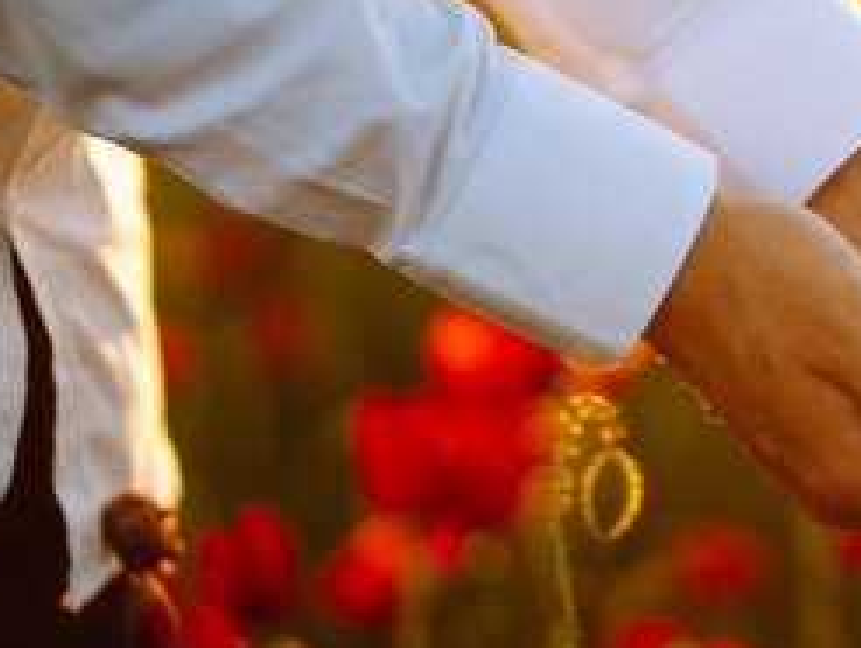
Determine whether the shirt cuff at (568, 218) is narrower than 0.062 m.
No.
